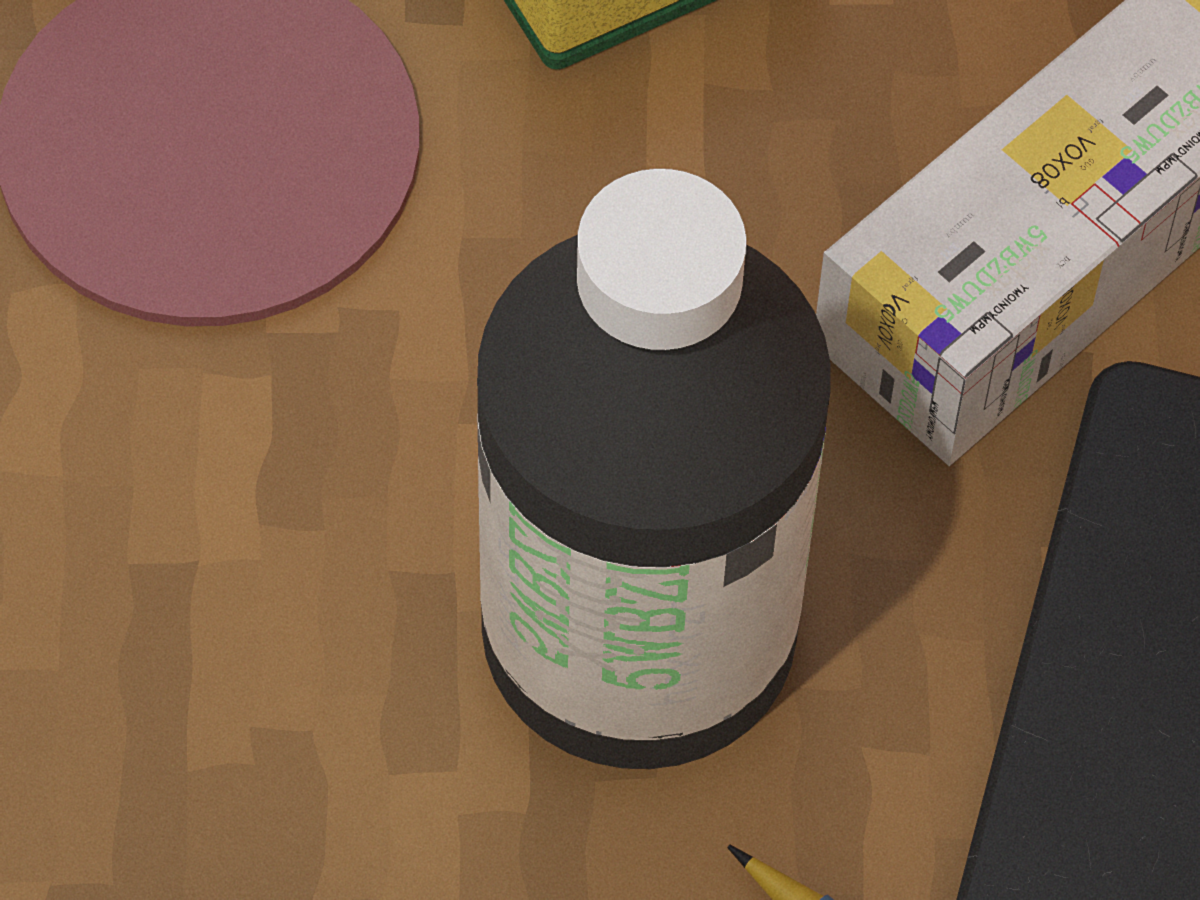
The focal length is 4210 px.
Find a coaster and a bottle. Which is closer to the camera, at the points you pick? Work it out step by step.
Coaster: at (207, 152), depth ~ 93.8 cm
Bottle: at (648, 477), depth ~ 77.2 cm
Comparison: 77.2 < 93.8
Closer: bottle
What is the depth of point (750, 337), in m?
0.77
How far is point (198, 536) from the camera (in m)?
0.90
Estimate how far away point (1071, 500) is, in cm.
89.6
